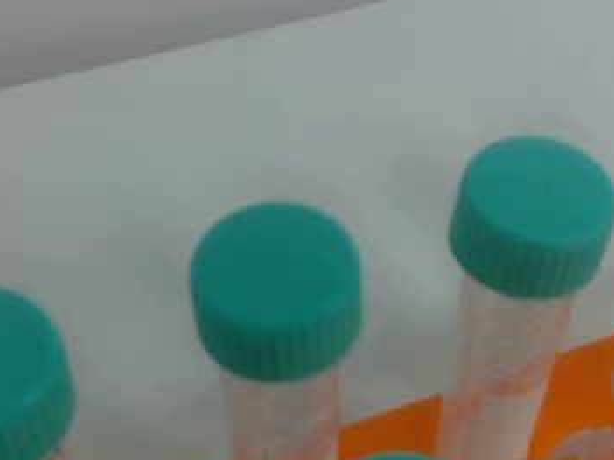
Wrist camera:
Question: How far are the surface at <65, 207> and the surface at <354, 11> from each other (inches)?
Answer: 5.7 in.

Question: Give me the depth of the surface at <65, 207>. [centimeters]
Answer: 34.7 cm.

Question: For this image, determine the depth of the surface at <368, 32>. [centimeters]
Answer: 41.2 cm.

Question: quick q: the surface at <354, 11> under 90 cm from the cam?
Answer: Yep.

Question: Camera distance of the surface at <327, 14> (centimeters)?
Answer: 42.1 cm.

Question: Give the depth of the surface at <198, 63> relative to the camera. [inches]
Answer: 15.7 in.

